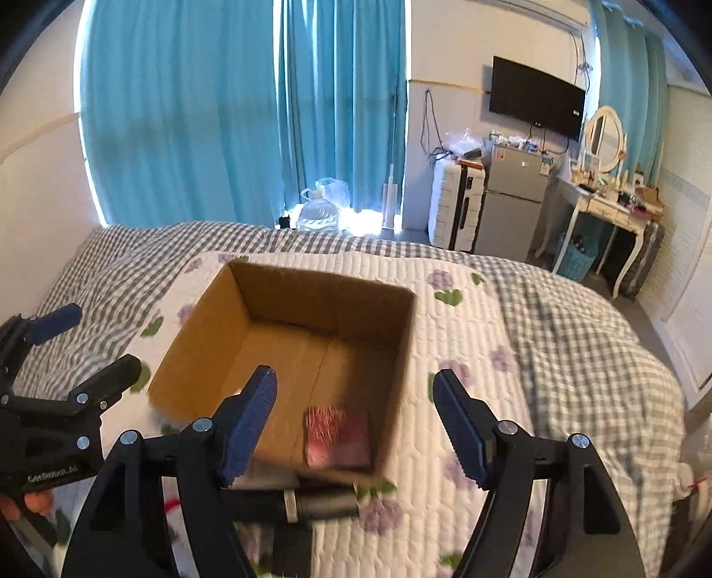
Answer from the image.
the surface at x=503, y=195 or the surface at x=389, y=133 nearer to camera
the surface at x=503, y=195
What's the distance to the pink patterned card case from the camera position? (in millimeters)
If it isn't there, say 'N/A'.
approx. 272mm
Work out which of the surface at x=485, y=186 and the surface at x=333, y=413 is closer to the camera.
the surface at x=333, y=413
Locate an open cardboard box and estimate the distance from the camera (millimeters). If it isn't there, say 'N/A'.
x=195, y=342, 254mm
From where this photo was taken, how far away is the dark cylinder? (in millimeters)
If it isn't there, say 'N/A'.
approx. 202mm
